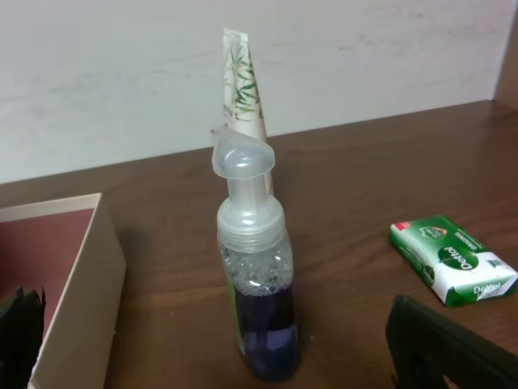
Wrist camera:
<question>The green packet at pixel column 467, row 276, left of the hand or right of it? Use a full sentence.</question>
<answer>Relative to the gripper, the green packet at pixel column 467, row 276 is on the right.</answer>
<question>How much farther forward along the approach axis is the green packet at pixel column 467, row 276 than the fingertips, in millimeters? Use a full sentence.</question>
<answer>The green packet at pixel column 467, row 276 lies ahead of the gripper tips, along the gripper axis, by 150 mm.</answer>
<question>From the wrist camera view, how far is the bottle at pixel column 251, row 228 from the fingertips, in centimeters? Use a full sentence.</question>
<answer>Measured at the fingertips, my distance to the bottle at pixel column 251, row 228 is 10.1 cm.</answer>
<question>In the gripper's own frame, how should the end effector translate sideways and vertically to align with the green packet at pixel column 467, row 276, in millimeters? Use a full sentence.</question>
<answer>The alignment correction needed for the green packet at pixel column 467, row 276 in the gripper frame is 198 mm to the right and 101 mm down.</answer>
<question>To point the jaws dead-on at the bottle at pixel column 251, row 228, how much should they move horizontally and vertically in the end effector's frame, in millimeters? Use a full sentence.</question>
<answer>To line the gripper up with the bottle at pixel column 251, row 228 in its own frame, it should move 20 mm to the right and 27 mm down.</answer>
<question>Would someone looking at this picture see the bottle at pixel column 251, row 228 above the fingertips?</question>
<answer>Yes.</answer>
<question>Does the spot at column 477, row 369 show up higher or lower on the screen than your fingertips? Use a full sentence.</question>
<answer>In the frame, the spot at column 477, row 369 appears lower than the fingertips.</answer>
